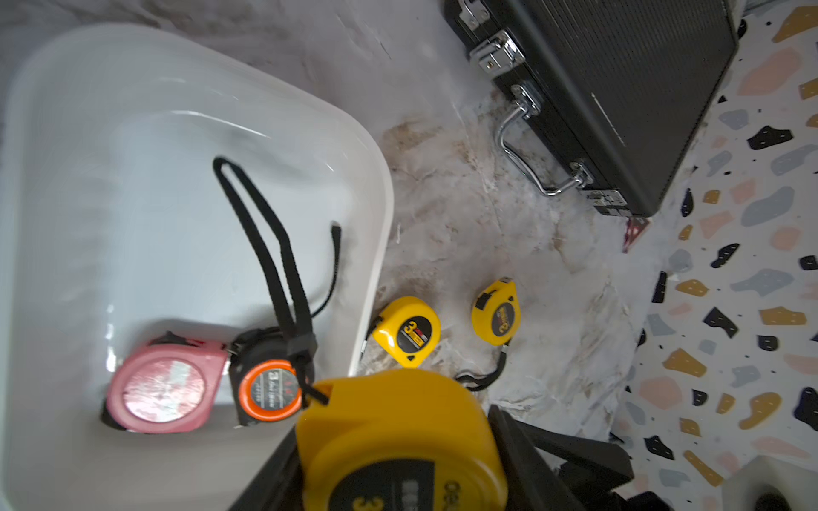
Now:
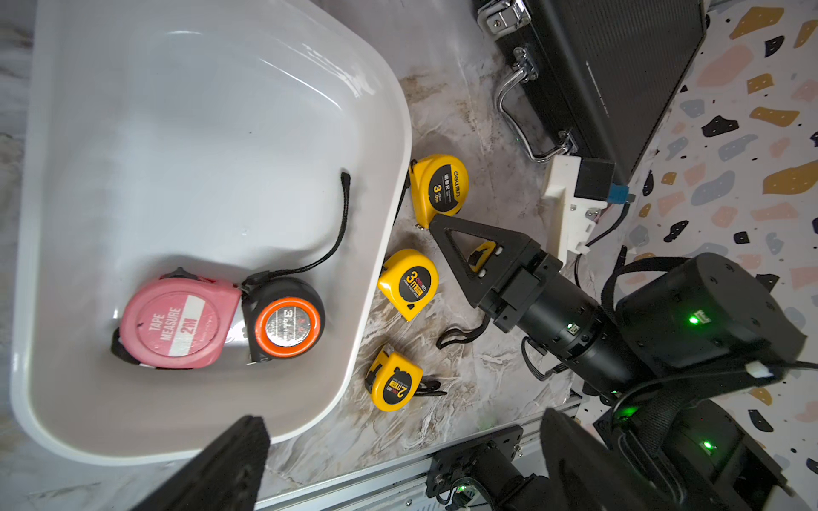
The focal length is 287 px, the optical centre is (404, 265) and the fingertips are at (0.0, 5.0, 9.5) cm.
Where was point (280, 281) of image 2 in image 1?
[267, 341]
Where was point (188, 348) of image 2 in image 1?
[175, 413]
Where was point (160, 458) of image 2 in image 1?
out of view
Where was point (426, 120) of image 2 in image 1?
[421, 165]
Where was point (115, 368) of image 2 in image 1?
[105, 434]
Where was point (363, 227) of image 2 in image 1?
[353, 280]
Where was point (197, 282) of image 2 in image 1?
[184, 348]
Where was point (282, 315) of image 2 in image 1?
[267, 378]
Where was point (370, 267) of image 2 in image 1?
[357, 323]
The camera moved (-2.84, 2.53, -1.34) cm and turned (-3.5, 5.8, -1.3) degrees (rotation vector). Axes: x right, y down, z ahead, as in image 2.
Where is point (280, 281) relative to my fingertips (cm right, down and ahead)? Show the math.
Same point in image 1: (267, 341)
Lens distortion: small
Corrected for the turn = (267, 341) rotated by (3.5, -5.8, 1.3) degrees = (230, 323)
Parallax in x = 230 - 280 = -50 px
Pixels from centre = 230 - 404 = -174 px
Depth = (focal length * move right - pixels from centre * move ahead) / parallax = (287 * (-2.84) - (-174) * (-1.34)) / (-50) = (-815.08 - 233.16) / (-50) = -1048.24 / (-50) = 21.0 cm
Right of the camera ≈ -9.1 cm
Down from the camera ≈ 1.0 cm
Offset = (right, down, depth) - fingertips = (-9.1, 1.0, 21.0) - (0.0, 5.0, 9.5) = (-9.1, -4.0, 11.5) cm
Between the fingers? no
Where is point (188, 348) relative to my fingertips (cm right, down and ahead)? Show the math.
Same point in image 1: (175, 413)
Lens distortion: small
Corrected for the turn = (175, 413) rotated by (3.5, -5.8, 1.3) degrees = (128, 398)
Parallax in x = 128 - 188 = -60 px
Pixels from centre = 128 - 404 = -276 px
Depth = (focal length * move right - pixels from centre * move ahead) / parallax = (287 * (-2.84) - (-276) * (-1.34)) / (-60) = (-815.08 - 369.84) / (-60) = -1184.92 / (-60) = 19.7 cm
Right of the camera ≈ -14.8 cm
Down from the camera ≈ 5.3 cm
Offset = (right, down, depth) - fingertips = (-14.8, 5.3, 19.7) - (0.0, 5.0, 9.5) = (-14.8, 0.3, 10.2) cm
Between the fingers? no
